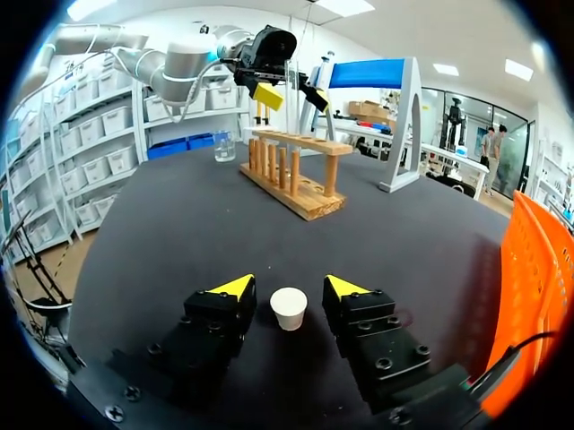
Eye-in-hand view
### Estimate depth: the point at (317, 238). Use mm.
195 millimetres

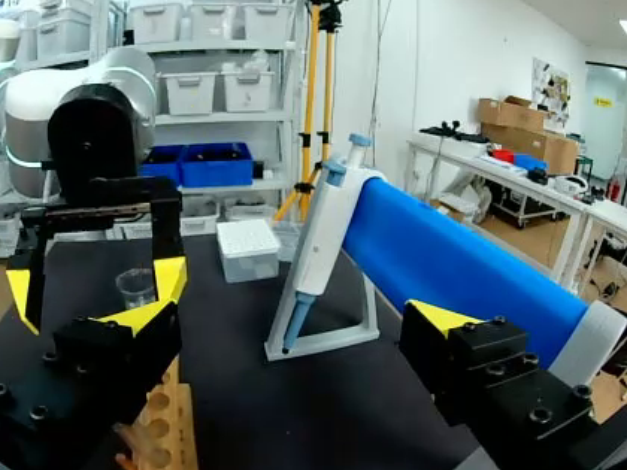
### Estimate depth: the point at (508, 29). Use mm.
2555 millimetres

